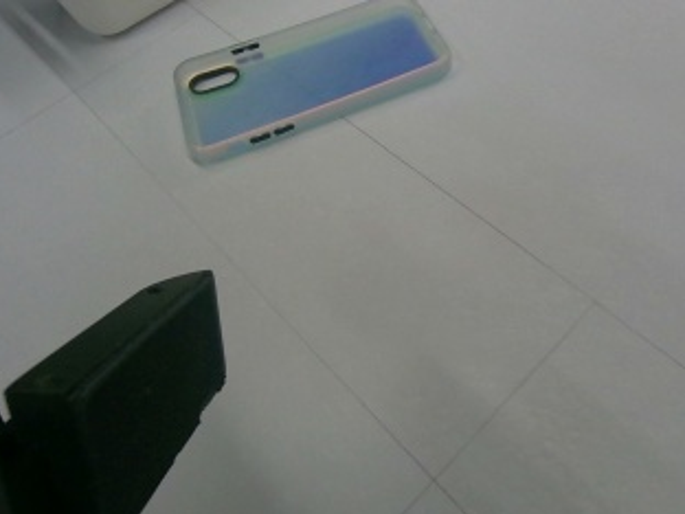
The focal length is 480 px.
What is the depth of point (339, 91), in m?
0.263
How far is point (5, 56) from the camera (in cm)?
31.0
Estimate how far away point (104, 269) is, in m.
0.225
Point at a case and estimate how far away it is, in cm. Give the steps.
Position in the image: (310, 75)
Edges: (181, 118), (437, 32)
Span in pixels = √((437 - 181)² + (118 - 32)²) = 270 px
Physical span ≈ 15.4 cm
Distance from the camera = focal length × physical span / span in pixels = 480 × 15.4 / 270 = 27.4 cm
